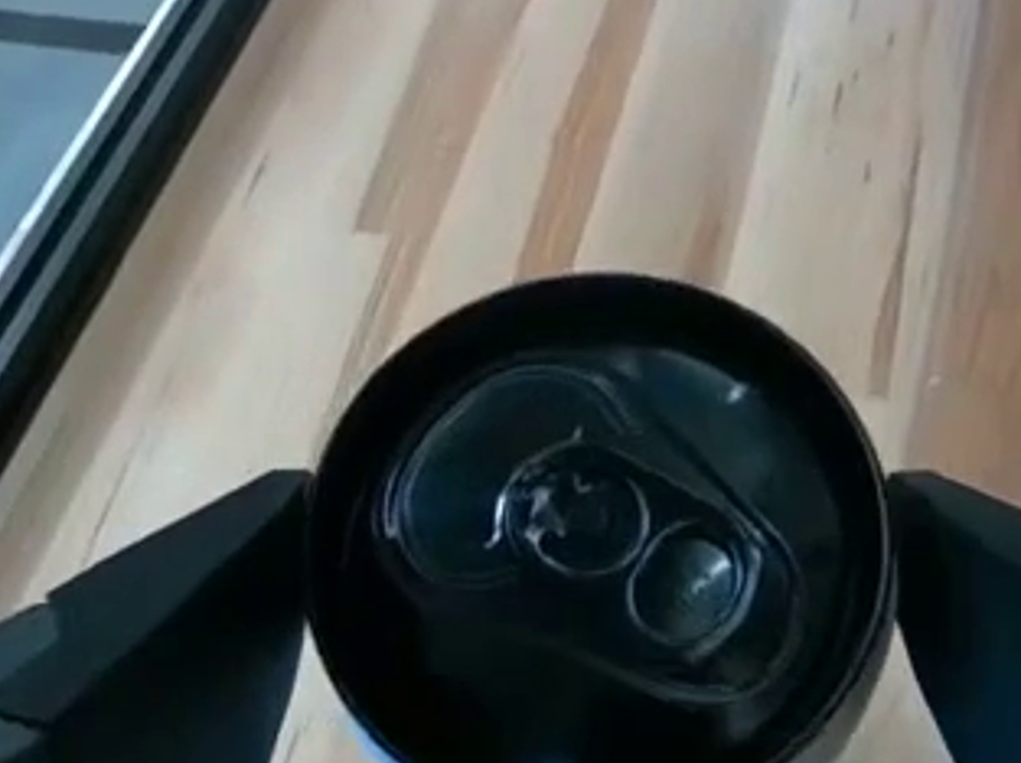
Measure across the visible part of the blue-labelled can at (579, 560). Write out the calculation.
Physical size ≈ 5.5 cm
Opposite edges: (336, 424), (857, 717)
Size in the image = √((857 - 336)² + (717 - 424)²) = 598 px
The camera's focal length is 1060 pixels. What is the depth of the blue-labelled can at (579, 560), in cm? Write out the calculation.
Depth = focal length · physical size / size in the image = 1060 · 5.5 / 598 = 9.7 cm
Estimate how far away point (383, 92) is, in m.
0.36
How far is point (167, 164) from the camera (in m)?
0.35
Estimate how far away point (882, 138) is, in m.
0.31
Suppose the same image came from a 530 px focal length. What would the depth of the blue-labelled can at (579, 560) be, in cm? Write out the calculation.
Depth = focal length · physical size / size in the image = 530 · 5.5 / 598 = 4.9 cm
